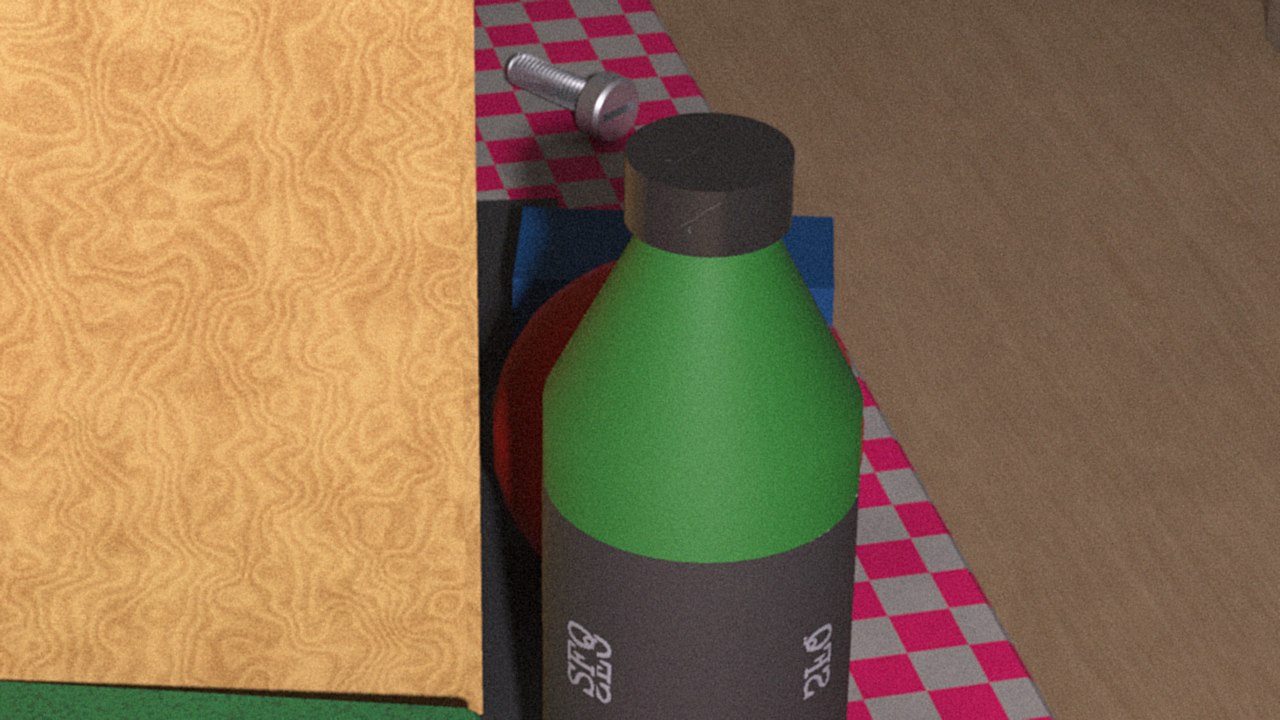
Taking depth into account, what's the distance between the bottle near (701, 454) and the bolt near (590, 99)? Roughly is fine. Answer: 36 centimetres
Depth reading at the spot at pixel (425, 596)? Roughly is fine. Answer: 73 centimetres
Between the spot at pixel (471, 614) and the bolt near (590, 99), which is at greater depth? Answer: the bolt near (590, 99)
Depth check: which is nearer the camera, the spot at pixel (533, 518) or the spot at pixel (759, 247)? Answer: the spot at pixel (759, 247)
Roughly how far is the spot at pixel (1187, 717) from the spot at pixel (471, 614) in the actual scene? Roughly is fine. Answer: 110 centimetres
Which sits in front relative to the camera, the spot at pixel (1187, 717) or the bottle near (701, 454)? Answer: the bottle near (701, 454)
